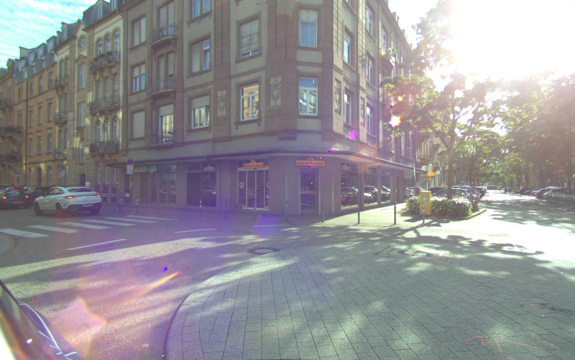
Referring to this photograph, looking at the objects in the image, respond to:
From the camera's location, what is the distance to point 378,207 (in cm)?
2060

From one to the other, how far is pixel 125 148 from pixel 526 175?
87.2m

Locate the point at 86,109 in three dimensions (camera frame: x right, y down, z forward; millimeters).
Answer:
(-17928, -6208, 27323)

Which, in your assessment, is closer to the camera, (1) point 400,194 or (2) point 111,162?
(2) point 111,162

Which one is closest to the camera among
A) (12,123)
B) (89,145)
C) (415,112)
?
(415,112)

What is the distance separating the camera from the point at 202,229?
1060 cm

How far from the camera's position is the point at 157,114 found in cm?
2165

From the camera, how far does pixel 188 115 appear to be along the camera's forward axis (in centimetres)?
1960

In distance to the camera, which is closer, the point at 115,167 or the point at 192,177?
the point at 192,177

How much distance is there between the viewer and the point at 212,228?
10.9 meters

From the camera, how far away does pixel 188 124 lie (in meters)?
19.6

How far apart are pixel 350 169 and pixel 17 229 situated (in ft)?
51.3

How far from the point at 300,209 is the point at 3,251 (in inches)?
434

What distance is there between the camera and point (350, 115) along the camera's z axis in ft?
61.2

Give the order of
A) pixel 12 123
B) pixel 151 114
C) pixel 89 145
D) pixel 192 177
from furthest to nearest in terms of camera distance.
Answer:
pixel 12 123 → pixel 89 145 → pixel 151 114 → pixel 192 177

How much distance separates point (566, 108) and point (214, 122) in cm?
3785

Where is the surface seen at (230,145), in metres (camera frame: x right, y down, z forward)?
(-3.09, -1.88, 17.42)

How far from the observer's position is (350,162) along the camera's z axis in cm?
1751

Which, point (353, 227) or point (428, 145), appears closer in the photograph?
point (353, 227)

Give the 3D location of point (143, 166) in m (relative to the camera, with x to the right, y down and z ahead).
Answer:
(-10.41, -0.94, 22.33)

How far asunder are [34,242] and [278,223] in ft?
26.2

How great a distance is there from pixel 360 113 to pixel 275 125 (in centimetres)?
668

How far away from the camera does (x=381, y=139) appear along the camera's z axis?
74.9ft
